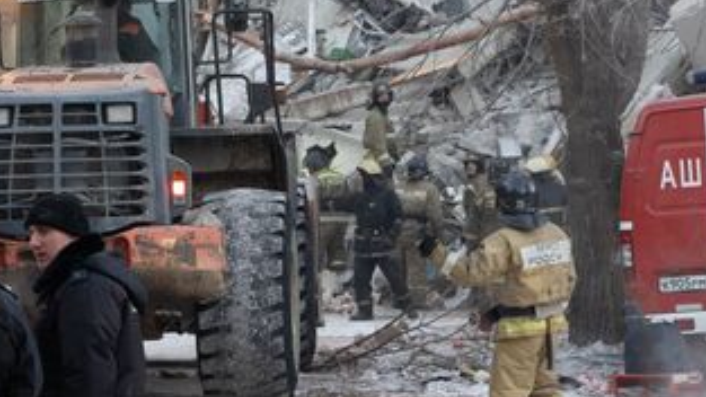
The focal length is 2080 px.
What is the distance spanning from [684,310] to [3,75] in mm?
4933

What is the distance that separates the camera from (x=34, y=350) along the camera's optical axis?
6079 millimetres

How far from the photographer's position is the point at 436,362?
16.5 m

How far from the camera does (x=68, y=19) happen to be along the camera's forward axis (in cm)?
1412

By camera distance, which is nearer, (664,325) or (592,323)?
(664,325)

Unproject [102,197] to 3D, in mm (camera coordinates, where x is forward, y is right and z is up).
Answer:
(12992, -1553, 8)

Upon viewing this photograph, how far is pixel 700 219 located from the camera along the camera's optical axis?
14.5 m

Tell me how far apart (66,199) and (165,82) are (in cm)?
738

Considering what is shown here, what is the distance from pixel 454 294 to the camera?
74.7 ft

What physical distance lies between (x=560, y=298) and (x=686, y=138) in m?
4.31

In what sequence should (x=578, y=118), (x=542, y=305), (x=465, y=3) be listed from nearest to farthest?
(x=542, y=305)
(x=578, y=118)
(x=465, y=3)

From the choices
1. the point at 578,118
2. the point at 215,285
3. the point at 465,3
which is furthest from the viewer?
the point at 465,3

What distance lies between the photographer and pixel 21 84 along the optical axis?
1336 cm

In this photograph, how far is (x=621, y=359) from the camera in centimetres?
1639

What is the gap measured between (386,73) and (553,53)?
11.4 meters

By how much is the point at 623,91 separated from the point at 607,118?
282 mm

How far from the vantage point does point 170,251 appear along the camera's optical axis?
12.4 metres

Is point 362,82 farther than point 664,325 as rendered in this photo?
Yes

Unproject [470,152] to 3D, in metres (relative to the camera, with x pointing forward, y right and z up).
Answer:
(25.82, 1.46, 0.57)

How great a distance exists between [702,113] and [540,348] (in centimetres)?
449

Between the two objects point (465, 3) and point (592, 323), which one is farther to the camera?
point (465, 3)

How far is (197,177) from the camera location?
14.6 meters

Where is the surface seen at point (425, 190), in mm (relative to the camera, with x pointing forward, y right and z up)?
(21805, 757, 83)
